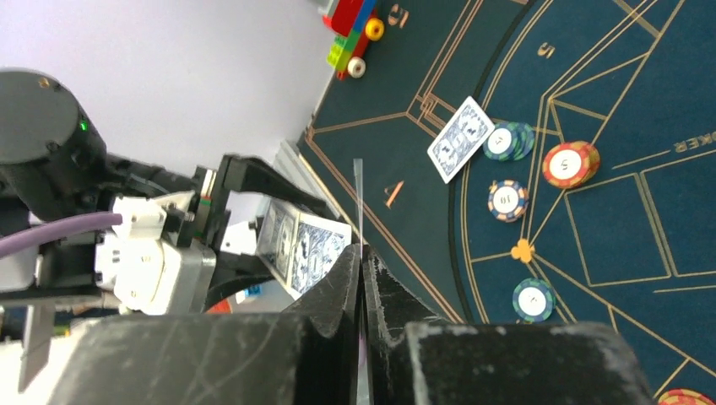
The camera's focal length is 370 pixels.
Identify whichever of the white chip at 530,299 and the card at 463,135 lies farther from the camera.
The card
